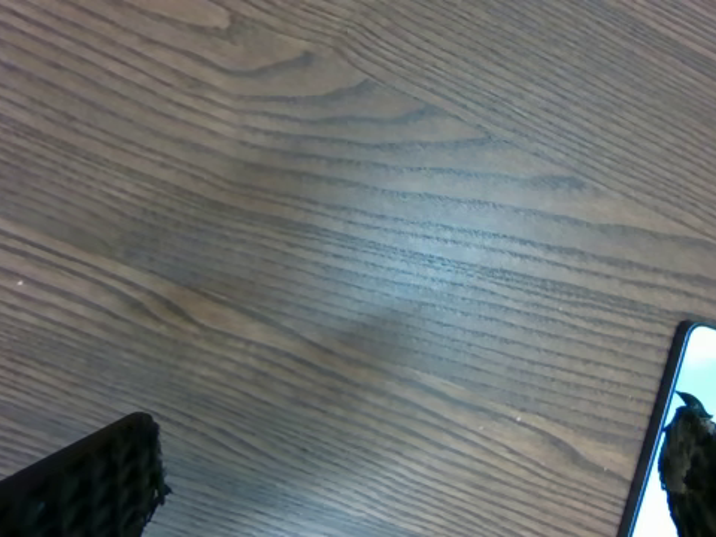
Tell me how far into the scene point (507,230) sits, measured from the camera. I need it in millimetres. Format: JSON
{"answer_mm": 234}
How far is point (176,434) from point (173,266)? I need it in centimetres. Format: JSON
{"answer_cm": 7}
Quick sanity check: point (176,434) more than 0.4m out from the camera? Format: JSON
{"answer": false}
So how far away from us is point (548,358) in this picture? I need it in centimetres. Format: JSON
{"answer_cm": 24}
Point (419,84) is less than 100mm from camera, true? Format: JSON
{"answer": false}
